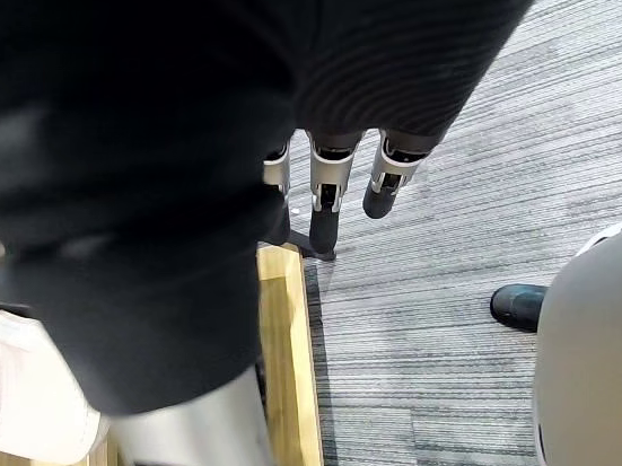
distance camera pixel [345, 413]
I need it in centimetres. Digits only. 57.3
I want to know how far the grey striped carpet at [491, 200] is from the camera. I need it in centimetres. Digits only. 53.3
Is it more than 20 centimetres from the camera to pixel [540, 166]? Yes
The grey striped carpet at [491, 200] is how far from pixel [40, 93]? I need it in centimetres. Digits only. 58.3
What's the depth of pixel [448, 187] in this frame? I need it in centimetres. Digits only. 56.3
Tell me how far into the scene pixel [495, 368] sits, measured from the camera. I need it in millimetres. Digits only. 491
